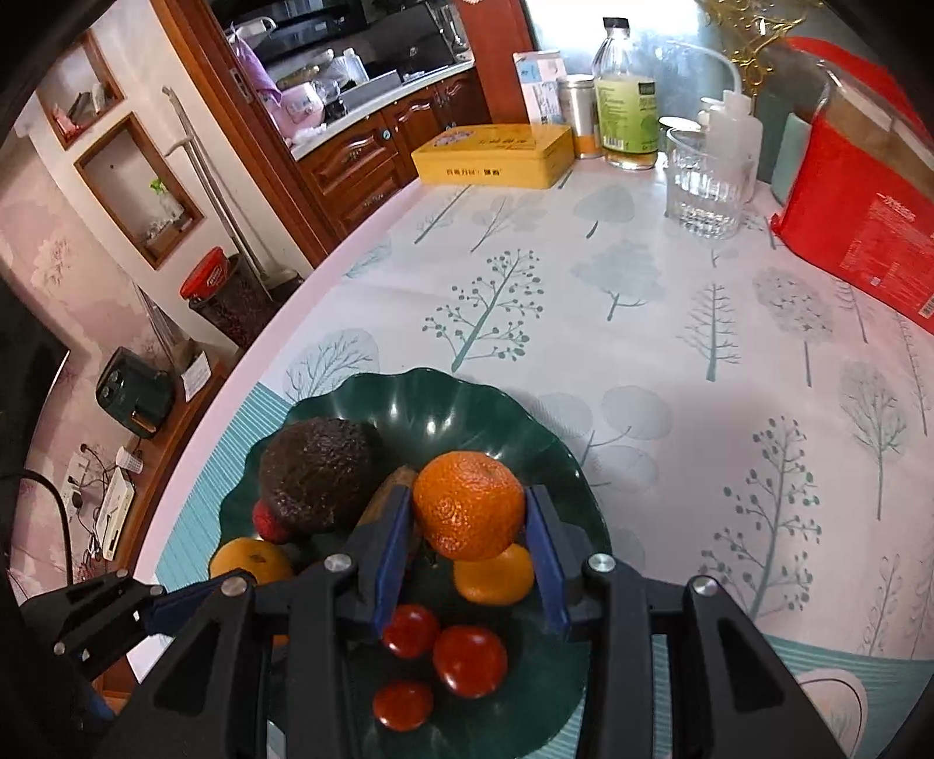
hey, quick one: if someone slid the red fruit @ x=410, y=633 over to the yellow box @ x=530, y=156, would it be getting closer to the camera or farther from it?
1. closer 2. farther
2.
Compared with the smaller orange @ x=501, y=581, is the yellow box @ x=530, y=156 farther from the camera or closer to it?
1. closer 2. farther
2.
The direction from the yellow box @ x=530, y=156 to the red fruit @ x=410, y=633 in the image: down or up?
1. up 2. down
2.
with the yellow box @ x=530, y=156 as reference, is the smaller orange @ x=501, y=581 up or down in the image
1. down 2. up
1.
Does the large orange @ x=468, y=499 need to move down or up in the image so that it reaches the yellow box @ x=530, y=156?
1. down 2. up
2.
